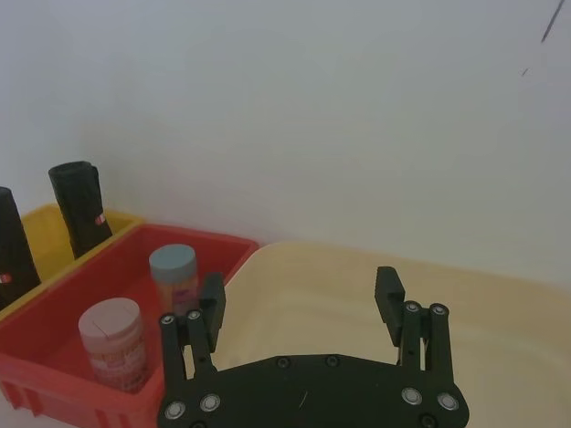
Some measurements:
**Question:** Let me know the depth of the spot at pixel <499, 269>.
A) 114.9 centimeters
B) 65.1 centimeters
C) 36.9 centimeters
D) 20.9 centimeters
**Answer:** C)

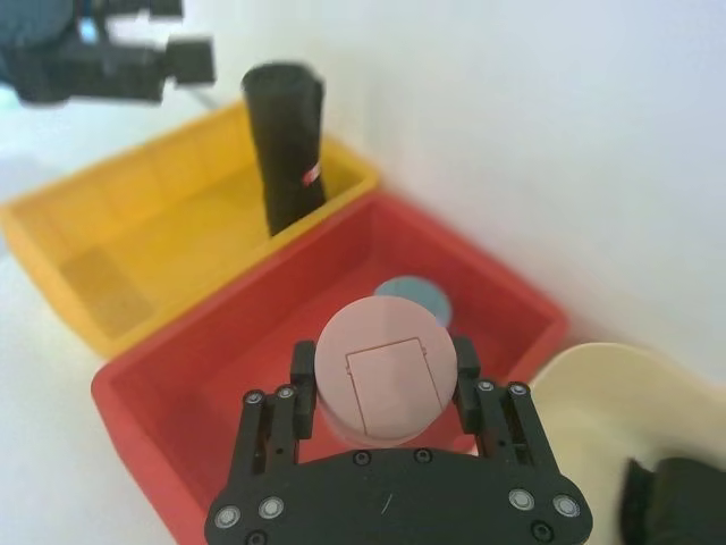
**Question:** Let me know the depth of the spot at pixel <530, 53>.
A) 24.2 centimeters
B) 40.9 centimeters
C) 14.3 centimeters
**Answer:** A)

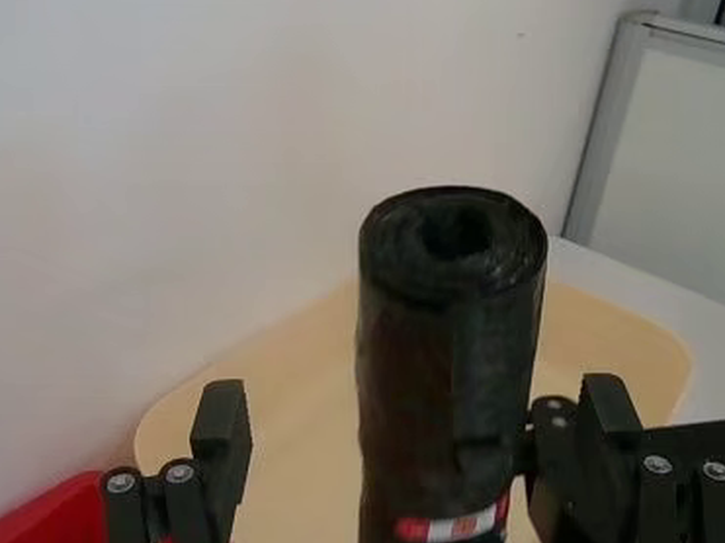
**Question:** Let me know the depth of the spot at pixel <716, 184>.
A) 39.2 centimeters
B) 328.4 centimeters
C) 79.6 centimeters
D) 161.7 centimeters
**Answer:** C)

